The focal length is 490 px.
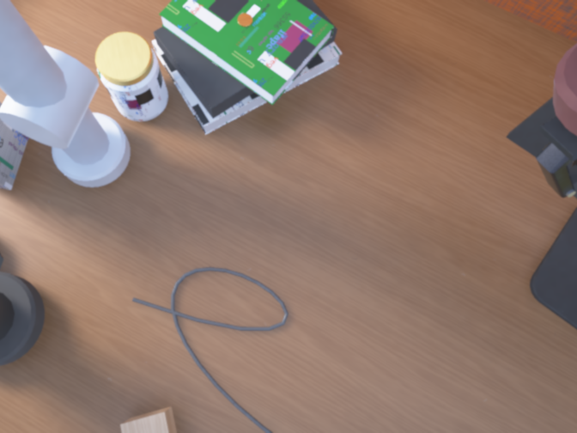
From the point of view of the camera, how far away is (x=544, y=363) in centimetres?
64.6

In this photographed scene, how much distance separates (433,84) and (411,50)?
64 millimetres

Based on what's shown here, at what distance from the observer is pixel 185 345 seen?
0.612 meters

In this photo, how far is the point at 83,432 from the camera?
1.908ft

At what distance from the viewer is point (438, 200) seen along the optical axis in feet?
2.271

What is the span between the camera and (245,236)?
659 mm

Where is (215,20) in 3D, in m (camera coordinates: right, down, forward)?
(-0.099, -0.263, 0.646)

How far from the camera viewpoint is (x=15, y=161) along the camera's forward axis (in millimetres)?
646

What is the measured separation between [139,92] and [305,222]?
277mm

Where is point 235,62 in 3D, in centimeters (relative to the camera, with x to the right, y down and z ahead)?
(-6.9, -20.1, 63.2)

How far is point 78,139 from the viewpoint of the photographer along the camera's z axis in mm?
563

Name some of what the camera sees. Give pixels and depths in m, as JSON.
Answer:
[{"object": "book", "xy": [254, 45], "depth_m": 0.640}, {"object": "jar", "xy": [131, 76], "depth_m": 0.585}]

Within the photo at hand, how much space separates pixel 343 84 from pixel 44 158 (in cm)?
44.4

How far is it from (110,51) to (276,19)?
0.729 feet

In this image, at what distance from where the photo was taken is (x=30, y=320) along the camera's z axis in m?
0.576
